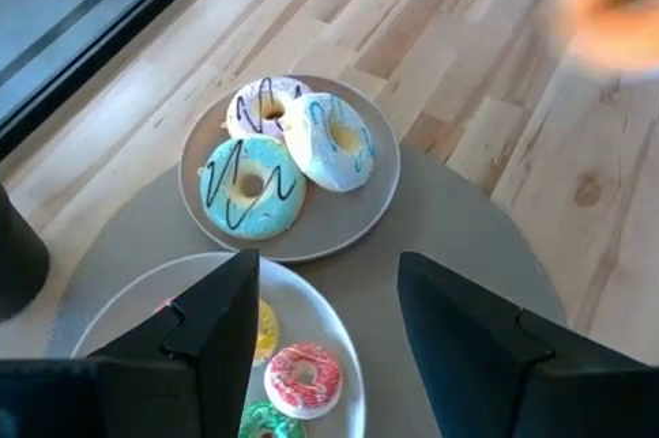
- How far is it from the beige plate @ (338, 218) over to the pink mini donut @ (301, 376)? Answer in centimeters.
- around 12.9 cm
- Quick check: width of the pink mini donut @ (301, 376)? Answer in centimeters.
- around 4.8 cm
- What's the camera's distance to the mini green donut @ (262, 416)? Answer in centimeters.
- around 28.0 cm
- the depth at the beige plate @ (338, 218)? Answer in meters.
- around 0.359 m
